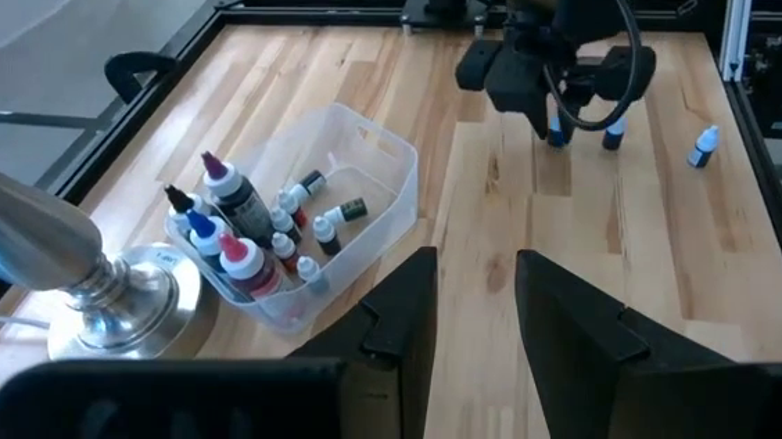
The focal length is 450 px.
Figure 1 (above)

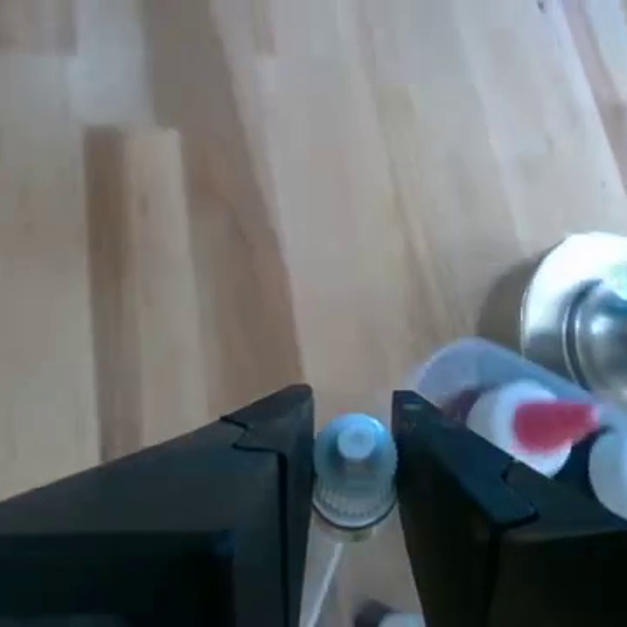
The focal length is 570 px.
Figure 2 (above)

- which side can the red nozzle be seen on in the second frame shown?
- right
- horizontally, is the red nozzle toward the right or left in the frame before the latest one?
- left
